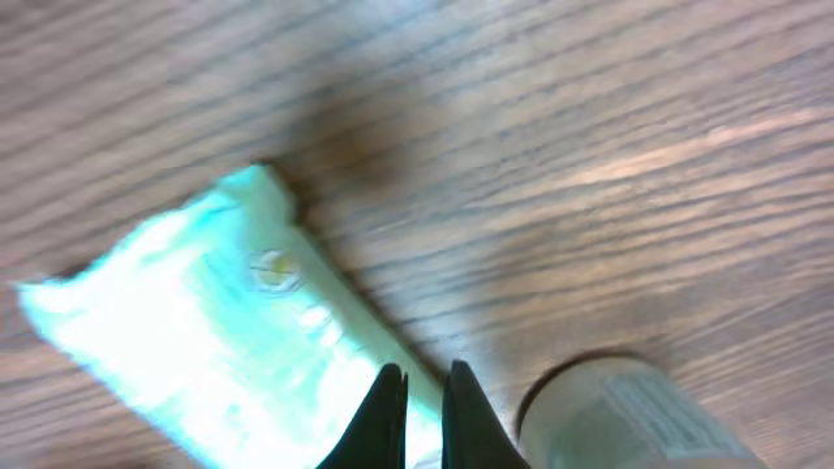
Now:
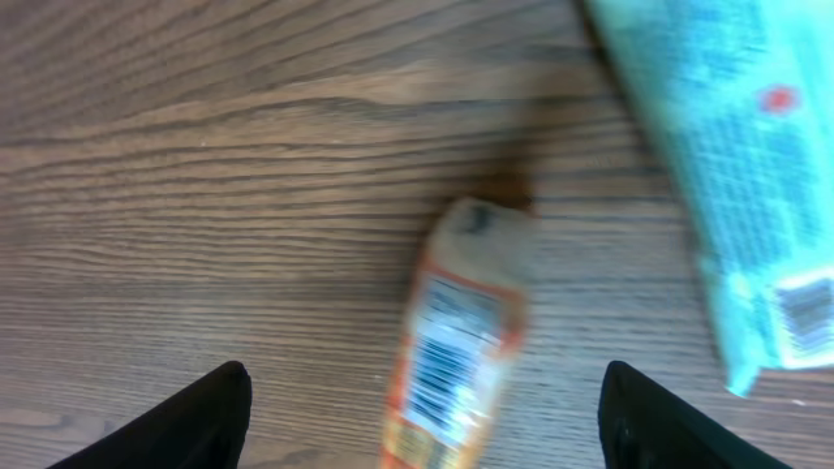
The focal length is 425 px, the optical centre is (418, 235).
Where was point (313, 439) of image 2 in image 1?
out of view
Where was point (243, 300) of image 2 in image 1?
out of view
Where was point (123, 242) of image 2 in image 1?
out of view
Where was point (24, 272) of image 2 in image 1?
out of view
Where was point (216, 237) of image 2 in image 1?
out of view
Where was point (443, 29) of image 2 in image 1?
out of view
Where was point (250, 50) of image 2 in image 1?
out of view
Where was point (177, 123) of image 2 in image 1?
out of view
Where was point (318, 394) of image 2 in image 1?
out of view
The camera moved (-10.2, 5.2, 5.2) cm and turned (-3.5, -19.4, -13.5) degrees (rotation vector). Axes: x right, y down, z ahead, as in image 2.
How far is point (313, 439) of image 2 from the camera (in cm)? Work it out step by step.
Same point in image 1: out of view, so can't triangulate
Depth by eye: about 20.2 cm
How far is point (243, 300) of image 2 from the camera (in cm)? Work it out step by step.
Same point in image 1: out of view, so can't triangulate
Depth by eye: about 18.4 cm
